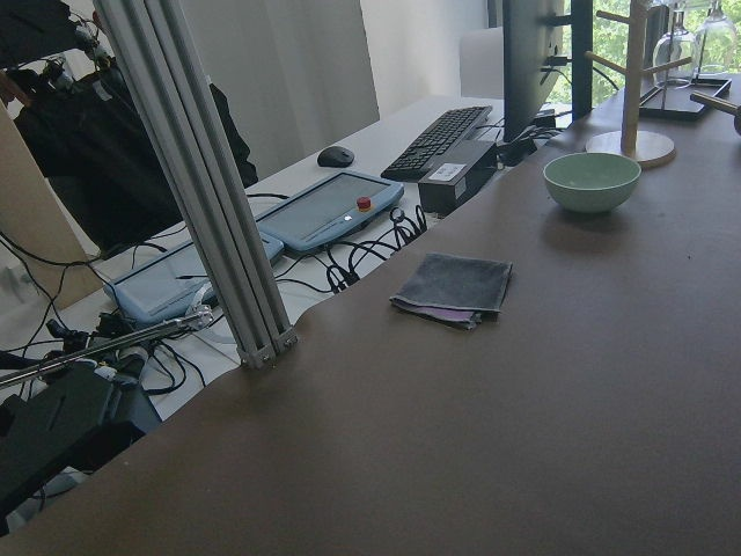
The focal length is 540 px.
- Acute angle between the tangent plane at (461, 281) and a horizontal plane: 1°
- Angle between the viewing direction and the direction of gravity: 57°
